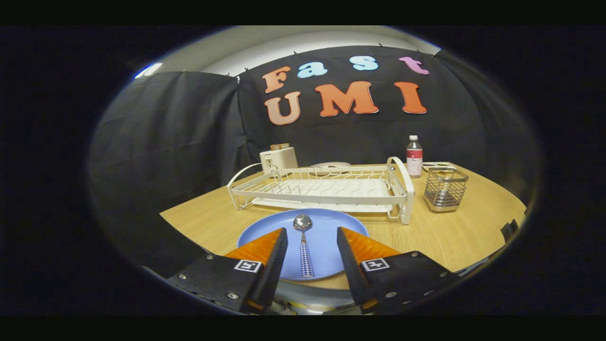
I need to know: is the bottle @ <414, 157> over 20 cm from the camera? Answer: Yes.
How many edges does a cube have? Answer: A cube has twelve edges.
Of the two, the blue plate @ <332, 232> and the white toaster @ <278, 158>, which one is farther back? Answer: The white toaster.
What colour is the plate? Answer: Light blue.
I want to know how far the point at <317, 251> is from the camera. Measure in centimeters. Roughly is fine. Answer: Around 22 cm.
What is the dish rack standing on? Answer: It's standing on a light wooden table.
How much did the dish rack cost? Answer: Can't tell from the photo.
